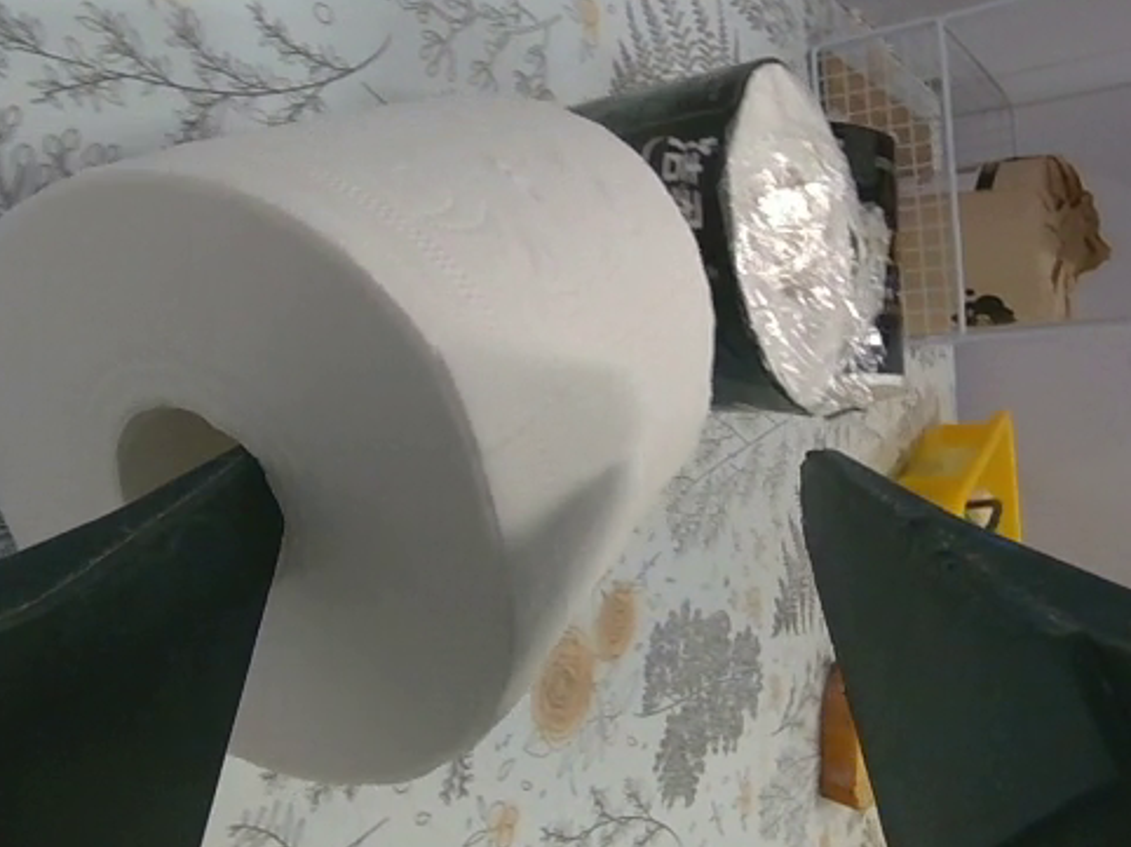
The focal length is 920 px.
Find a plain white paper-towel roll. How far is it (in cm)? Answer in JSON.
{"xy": [439, 310], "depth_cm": 11.9}
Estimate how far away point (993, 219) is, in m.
0.590
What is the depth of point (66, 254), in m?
0.131
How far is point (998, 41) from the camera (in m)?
0.730
